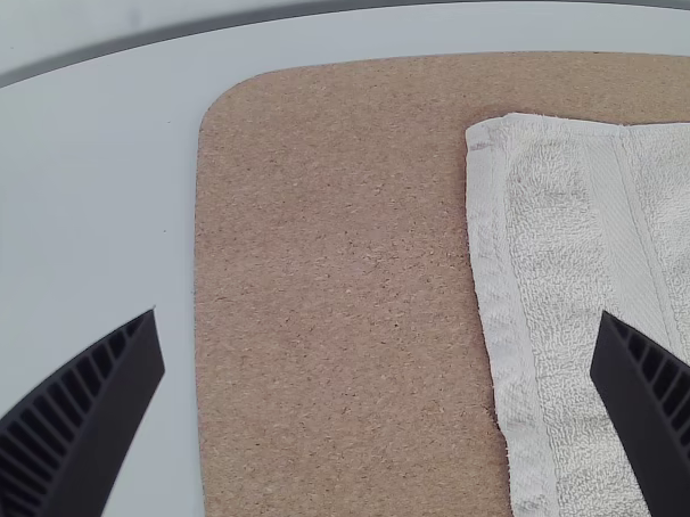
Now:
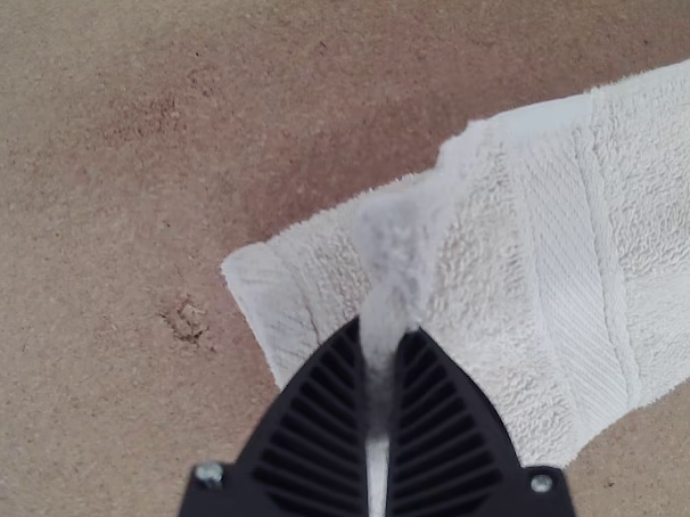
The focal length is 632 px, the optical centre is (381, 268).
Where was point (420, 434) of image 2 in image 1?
out of view
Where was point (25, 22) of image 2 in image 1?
[360, 127]
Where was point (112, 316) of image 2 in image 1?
[441, 400]
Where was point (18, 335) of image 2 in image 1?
[341, 399]
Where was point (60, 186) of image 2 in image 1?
[402, 285]
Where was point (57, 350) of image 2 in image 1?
[381, 419]
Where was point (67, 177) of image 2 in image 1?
[410, 279]
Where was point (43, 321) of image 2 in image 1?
[371, 393]
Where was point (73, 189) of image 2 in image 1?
[415, 291]
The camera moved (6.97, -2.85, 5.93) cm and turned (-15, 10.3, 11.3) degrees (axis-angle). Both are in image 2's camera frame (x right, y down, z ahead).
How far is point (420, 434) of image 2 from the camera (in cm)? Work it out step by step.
Match in image 1: out of view, so can't triangulate
Depth ≈ 9.5 cm
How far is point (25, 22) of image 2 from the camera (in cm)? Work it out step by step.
Match in image 1: (360, 127)
Lens distortion: too large to triangulate
Depth ≈ 20.3 cm
